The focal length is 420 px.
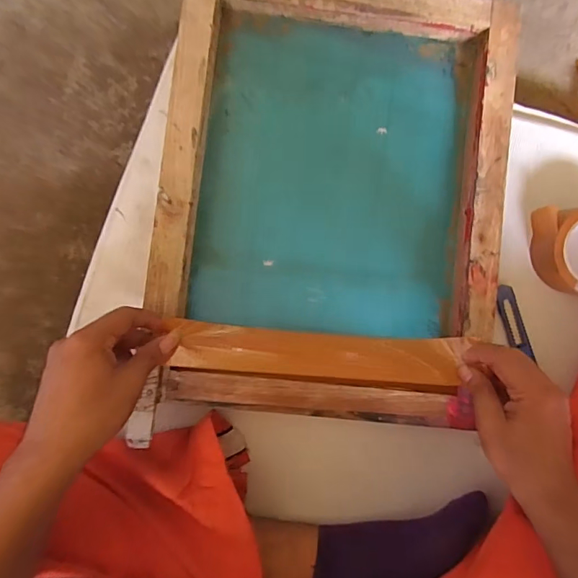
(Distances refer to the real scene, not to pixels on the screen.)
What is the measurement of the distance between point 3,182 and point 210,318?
319 millimetres

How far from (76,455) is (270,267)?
248 mm

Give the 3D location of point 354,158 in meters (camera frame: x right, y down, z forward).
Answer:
(0.078, -0.155, 0.474)

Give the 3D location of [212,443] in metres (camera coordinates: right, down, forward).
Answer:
(-0.075, 0.149, 0.453)

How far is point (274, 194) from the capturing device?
47.7 cm

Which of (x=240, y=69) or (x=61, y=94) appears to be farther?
(x=61, y=94)

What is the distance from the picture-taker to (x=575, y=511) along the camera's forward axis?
34.0 centimetres

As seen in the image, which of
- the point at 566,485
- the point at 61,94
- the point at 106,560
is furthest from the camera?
the point at 61,94

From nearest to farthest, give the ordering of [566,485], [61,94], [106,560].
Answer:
[566,485] < [106,560] < [61,94]

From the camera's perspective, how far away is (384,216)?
1.574 ft

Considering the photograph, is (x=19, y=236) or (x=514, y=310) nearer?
(x=514, y=310)

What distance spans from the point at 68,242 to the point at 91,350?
0.820 ft

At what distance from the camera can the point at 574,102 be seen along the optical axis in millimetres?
519

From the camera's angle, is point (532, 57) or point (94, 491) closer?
point (94, 491)

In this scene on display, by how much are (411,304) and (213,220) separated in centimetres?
24.8

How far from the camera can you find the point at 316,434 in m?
0.531

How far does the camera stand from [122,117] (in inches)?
20.98

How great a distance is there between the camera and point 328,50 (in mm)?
465

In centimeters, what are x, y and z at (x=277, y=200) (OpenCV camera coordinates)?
(-1.3, -10.5, 47.8)

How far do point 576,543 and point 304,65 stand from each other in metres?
0.513

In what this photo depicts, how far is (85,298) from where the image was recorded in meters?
0.496

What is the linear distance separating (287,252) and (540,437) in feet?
0.970

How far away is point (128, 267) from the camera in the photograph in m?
0.482
